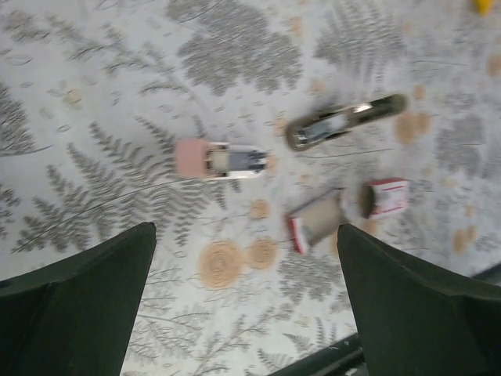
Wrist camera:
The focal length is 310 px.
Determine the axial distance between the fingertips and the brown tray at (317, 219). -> 0.092 m forward.
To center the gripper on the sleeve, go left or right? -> From what I can see, right.
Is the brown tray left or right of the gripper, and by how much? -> Around 0.069 m to the right.
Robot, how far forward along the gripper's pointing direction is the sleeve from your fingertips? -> 0.131 m forward.
